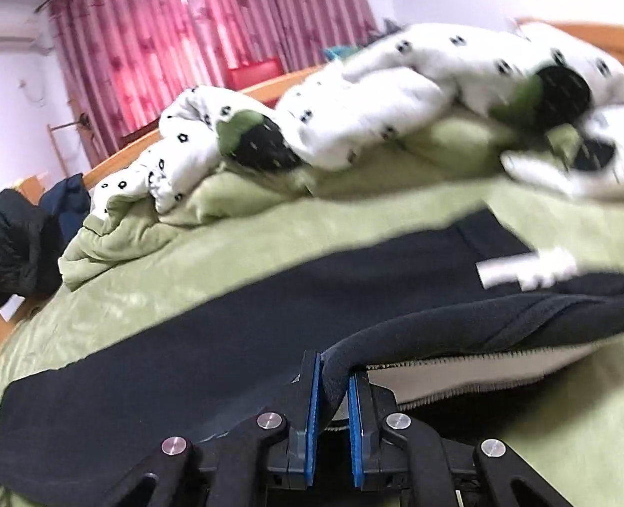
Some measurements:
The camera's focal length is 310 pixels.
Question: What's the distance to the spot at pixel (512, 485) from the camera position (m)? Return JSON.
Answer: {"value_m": 0.046}

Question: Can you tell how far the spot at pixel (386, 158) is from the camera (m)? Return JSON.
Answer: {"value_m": 0.520}

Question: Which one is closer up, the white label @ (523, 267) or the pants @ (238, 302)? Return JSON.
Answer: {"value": "white label"}

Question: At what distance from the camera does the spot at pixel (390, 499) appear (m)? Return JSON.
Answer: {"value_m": 0.141}

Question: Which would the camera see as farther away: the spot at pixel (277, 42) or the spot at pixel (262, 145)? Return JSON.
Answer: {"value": "spot at pixel (277, 42)"}

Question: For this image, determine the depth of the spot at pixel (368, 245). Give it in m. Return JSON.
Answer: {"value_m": 0.350}

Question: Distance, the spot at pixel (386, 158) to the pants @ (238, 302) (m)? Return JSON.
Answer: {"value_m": 0.355}

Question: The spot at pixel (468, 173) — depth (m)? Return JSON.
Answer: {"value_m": 0.481}

